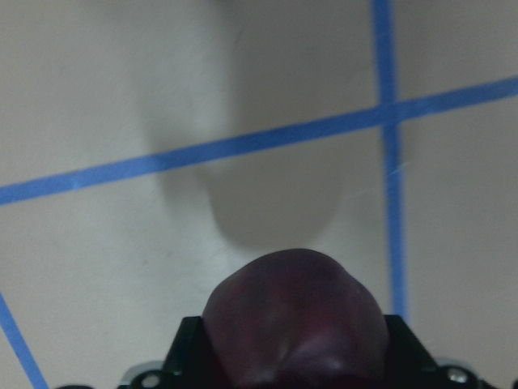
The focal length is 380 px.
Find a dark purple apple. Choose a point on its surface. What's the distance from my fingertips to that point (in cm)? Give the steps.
Where the fingertips would meet: at (290, 330), depth ≈ 16.0 cm
Dark purple apple: at (290, 320), depth ≈ 11.8 cm
Ahead = object depth − fingertip depth = 11.8 − 16.0 = -4.2 cm
Right of the fingertips ≈ -0.3 cm
Down from the fingertips ≈ -1.8 cm
Straight-line distance = √(ahead² + right² + down²) = √((-4.2)² + (-0.3)² + (-1.8)²) = 4.6 cm
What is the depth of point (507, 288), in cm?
24.1
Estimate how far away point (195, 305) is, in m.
0.232
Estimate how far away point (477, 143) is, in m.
0.207
